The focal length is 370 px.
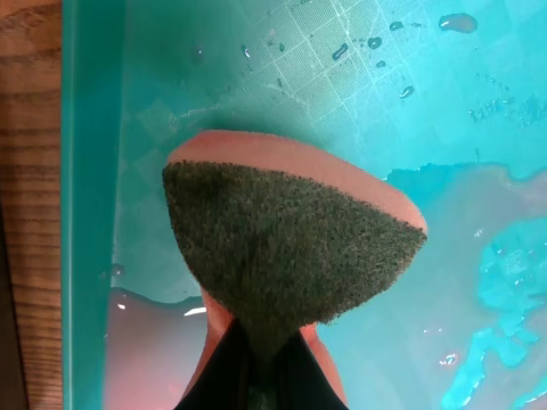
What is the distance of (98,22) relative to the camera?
110mm

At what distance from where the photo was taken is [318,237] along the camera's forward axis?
76 mm

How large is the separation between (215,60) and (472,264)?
0.454ft

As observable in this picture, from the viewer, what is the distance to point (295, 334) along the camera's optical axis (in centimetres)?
8.0

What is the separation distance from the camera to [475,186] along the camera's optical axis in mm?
152

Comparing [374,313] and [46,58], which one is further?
[374,313]

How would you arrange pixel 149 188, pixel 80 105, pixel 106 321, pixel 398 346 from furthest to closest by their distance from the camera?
1. pixel 398 346
2. pixel 106 321
3. pixel 149 188
4. pixel 80 105

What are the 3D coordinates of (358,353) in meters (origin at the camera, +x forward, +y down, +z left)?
(0.181, 0.073, -0.041)

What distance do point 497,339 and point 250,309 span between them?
0.166 m

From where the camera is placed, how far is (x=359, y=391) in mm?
191

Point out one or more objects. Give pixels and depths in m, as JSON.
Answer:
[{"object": "sponge", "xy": [293, 251], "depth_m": 0.076}]

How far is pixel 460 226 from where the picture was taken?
0.520 feet

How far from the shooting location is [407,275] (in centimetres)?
16.5

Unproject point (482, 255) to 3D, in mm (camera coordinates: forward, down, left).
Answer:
(165, 22, -92)

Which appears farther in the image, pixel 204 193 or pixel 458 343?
pixel 458 343

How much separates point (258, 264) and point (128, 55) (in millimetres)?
88

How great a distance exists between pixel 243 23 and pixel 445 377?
0.635 ft

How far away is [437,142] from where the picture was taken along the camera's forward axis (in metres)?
0.143
